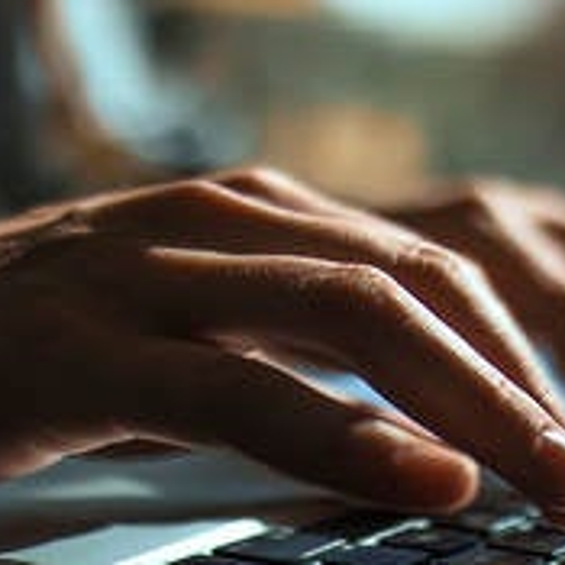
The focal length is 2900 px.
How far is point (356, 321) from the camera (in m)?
0.446
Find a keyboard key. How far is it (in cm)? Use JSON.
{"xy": [356, 524], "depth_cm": 45.9}
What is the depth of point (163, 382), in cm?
44.3
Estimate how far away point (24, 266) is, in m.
0.471
